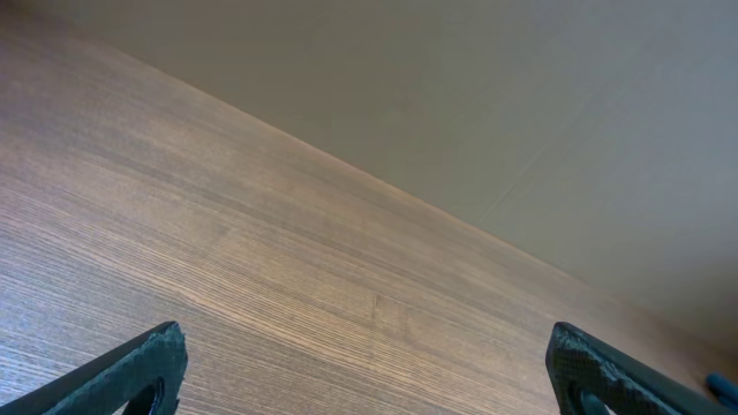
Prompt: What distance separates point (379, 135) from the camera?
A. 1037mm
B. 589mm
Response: B

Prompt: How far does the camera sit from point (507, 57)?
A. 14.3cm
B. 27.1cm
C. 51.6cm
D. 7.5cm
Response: C

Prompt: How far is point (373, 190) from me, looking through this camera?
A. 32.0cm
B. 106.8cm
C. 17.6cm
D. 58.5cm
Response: D

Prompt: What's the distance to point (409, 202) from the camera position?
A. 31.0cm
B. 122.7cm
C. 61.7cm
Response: C

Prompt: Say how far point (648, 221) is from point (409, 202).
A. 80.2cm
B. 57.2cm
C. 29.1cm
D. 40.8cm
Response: D

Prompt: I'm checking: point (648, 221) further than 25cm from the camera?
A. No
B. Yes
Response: B

